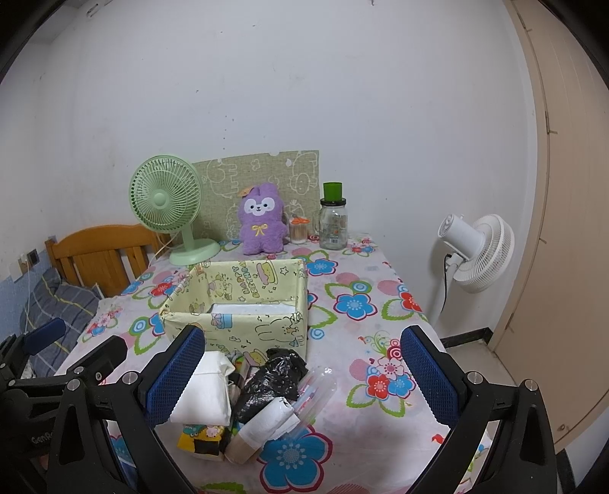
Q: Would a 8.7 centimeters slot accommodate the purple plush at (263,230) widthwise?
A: no
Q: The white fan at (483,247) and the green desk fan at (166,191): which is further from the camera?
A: the white fan
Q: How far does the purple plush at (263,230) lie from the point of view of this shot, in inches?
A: 25.8 inches
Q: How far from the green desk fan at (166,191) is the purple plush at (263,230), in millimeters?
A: 293 millimeters
